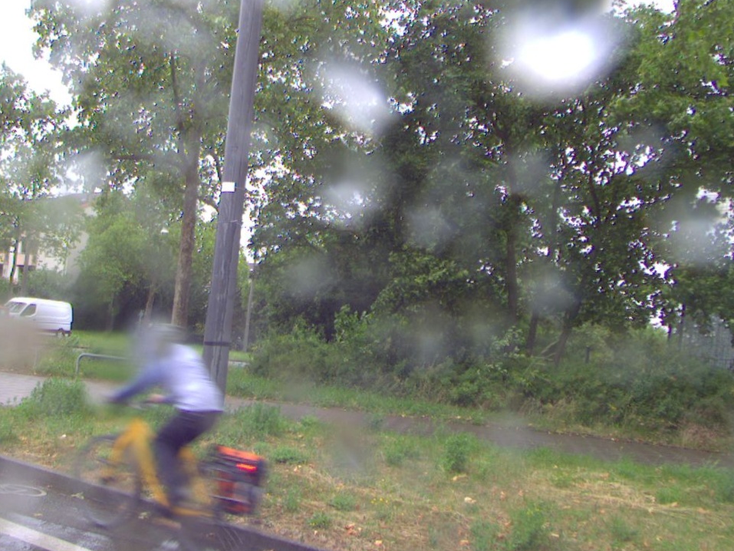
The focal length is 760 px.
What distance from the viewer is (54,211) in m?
47.8

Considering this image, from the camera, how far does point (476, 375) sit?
16.3 metres

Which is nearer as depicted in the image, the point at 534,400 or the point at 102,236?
the point at 534,400

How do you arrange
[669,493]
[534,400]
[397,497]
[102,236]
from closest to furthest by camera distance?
[397,497], [669,493], [534,400], [102,236]

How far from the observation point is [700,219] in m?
17.3

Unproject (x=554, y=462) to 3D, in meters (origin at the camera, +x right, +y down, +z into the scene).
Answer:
(2.18, 2.14, 9.25)

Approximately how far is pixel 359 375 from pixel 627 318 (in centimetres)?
602

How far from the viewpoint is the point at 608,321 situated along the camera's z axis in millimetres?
17526

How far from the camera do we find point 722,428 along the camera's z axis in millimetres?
14098

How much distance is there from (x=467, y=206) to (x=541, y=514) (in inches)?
477

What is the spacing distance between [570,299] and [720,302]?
7.54m

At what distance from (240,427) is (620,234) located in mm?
13355

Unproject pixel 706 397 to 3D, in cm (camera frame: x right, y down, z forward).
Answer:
(594, 213, 1443)

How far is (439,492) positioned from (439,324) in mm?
12815

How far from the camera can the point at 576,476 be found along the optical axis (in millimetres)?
8194

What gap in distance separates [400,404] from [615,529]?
860 centimetres

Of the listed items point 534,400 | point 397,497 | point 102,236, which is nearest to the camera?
point 397,497

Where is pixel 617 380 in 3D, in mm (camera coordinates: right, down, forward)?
(4568, 1911, 14886)

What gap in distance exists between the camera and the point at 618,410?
47.4 feet

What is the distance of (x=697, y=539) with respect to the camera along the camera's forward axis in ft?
21.3

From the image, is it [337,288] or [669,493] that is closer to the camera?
[669,493]

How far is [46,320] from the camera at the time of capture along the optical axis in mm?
44645
